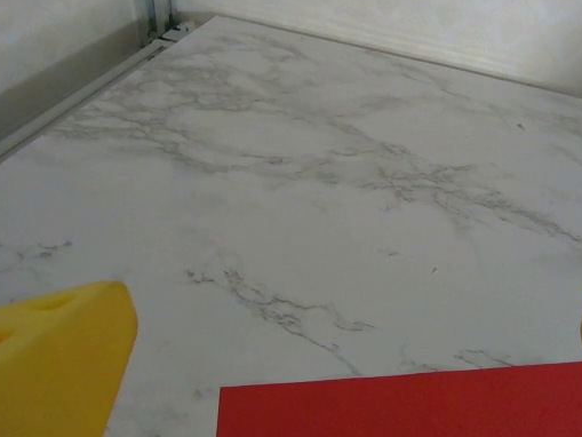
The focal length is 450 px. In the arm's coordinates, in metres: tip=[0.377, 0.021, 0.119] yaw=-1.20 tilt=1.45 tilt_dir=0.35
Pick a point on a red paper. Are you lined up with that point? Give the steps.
Red paper: at (542, 403)
Where the gripper would land, going straight down: below the image
Error right in the image ≈ 0.100 m
Error up in the image ≈ 0.039 m
Image right, in the arm's axes = (cos(yaw), sin(yaw)) = (cos(-1.20), sin(-1.20)) = (0.362, -0.932)
Image up, in the arm's axes = (-sin(yaw), cos(yaw)) = (0.932, 0.362)
Move = error right × image right + error up × image up = 0.100 × (0.362, -0.932) + 0.039 × (0.932, 0.362) = (0.073, -0.079) m
New position = tip + move = (0.377, 0.021) + (0.073, -0.079) = (0.450, -0.058) m
Length of the move = √(0.073² + (-0.079)²) = 0.108 m
Lined up (within 0.02 m)? 0.108 ≥ 0.02, so no
